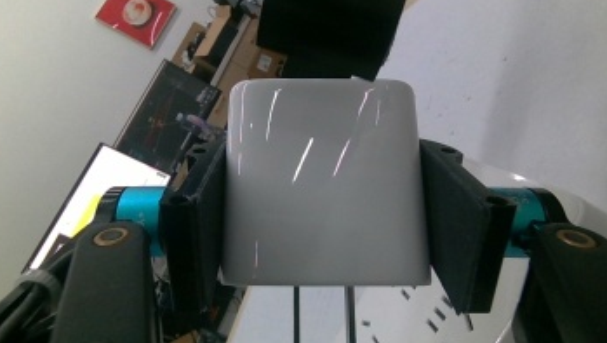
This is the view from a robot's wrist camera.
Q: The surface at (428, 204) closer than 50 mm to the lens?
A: No.
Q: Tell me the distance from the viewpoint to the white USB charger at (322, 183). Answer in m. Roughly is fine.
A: 0.08
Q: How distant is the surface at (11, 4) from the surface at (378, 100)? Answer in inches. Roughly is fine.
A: 154
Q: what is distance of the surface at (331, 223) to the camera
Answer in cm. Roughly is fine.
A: 8
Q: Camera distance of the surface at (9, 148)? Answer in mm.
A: 2817
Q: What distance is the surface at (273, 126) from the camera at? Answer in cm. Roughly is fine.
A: 8
